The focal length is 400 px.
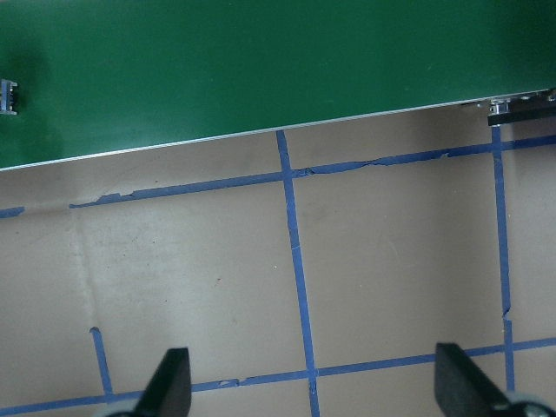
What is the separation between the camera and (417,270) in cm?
46.9

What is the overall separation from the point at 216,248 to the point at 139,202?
101mm

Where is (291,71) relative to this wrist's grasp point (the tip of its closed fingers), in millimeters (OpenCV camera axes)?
(-1, -183, 208)

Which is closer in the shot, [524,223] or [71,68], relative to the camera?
[71,68]

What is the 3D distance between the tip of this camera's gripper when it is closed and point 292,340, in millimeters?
334

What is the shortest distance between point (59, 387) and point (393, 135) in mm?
494

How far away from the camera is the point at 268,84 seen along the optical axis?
370 millimetres

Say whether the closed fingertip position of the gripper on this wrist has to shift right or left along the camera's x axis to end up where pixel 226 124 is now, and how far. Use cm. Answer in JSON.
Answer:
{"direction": "left", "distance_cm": 6.1}

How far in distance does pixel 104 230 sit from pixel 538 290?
1.668 ft

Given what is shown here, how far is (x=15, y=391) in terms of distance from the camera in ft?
1.589

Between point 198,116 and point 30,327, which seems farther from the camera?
point 30,327

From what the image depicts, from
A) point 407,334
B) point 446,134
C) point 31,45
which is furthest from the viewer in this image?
point 407,334

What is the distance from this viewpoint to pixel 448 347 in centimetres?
13.9

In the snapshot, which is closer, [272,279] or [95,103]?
[95,103]

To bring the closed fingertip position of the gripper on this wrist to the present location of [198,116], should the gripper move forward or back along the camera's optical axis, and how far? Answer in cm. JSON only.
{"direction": "forward", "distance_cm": 21.2}

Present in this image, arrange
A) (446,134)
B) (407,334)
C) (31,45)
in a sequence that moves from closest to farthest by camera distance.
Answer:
(31,45), (446,134), (407,334)

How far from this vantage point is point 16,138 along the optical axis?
0.374 meters

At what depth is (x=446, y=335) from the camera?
480 millimetres

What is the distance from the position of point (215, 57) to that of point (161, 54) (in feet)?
0.160

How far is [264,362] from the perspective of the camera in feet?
1.582

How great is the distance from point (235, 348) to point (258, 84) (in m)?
0.303

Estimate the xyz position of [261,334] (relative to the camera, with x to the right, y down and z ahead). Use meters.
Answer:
(-0.022, 0.148, 0.478)

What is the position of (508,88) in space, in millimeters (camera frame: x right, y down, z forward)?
(211, -111, 372)

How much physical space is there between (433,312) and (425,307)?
1.1 centimetres

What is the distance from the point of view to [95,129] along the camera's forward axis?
373mm

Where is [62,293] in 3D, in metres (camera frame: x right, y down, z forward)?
(-0.252, 0.099, 0.469)

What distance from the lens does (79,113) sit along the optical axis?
1.218 ft
